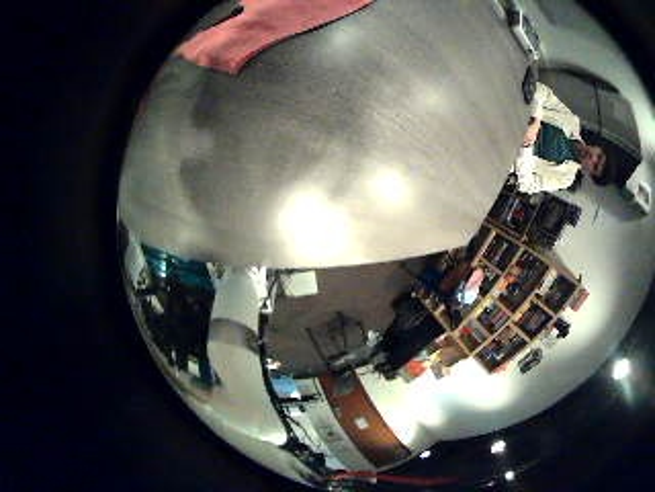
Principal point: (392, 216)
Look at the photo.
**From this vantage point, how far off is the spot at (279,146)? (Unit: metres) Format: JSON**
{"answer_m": 0.125}

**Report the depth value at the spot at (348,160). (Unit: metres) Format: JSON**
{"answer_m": 0.170}

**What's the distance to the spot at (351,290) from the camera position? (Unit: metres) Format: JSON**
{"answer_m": 1.462}

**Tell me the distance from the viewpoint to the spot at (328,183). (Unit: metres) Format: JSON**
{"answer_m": 0.170}

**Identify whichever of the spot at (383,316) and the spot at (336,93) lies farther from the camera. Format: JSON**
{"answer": "spot at (383,316)"}

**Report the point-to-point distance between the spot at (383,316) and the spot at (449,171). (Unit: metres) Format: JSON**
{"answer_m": 2.449}

